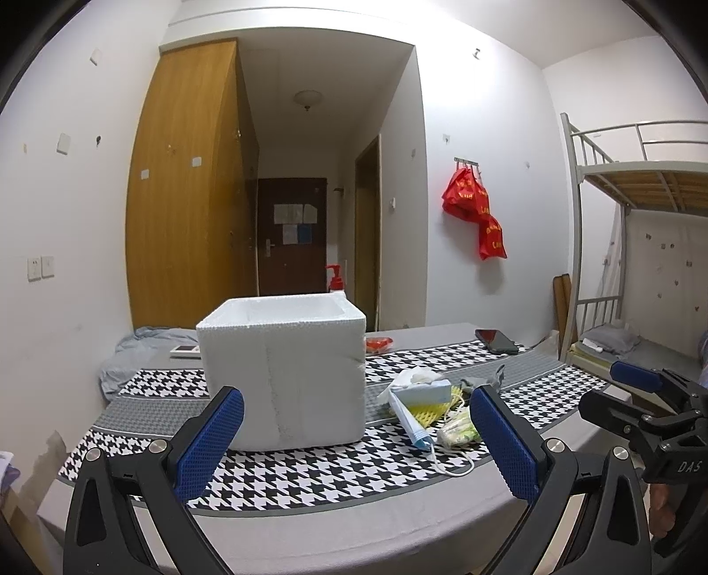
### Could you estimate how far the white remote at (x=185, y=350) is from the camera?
Maybe 55 centimeters.

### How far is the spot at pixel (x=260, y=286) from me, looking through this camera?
Estimated at 388 centimeters.

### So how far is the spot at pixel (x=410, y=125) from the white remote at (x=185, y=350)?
Around 189 centimeters.

